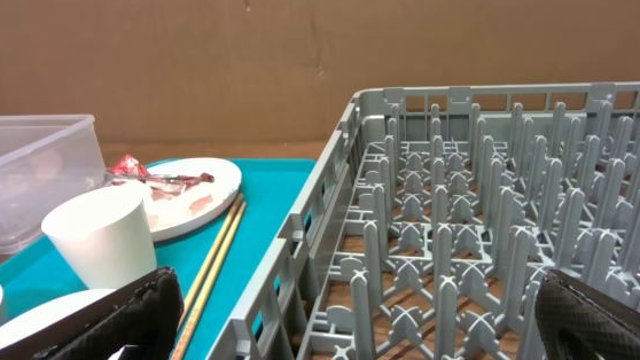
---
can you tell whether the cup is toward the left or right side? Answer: left
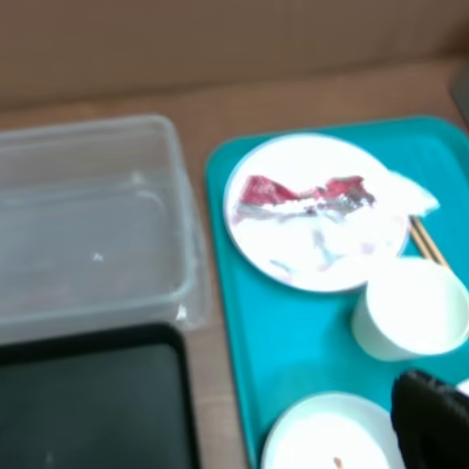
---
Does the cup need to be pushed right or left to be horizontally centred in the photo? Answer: left
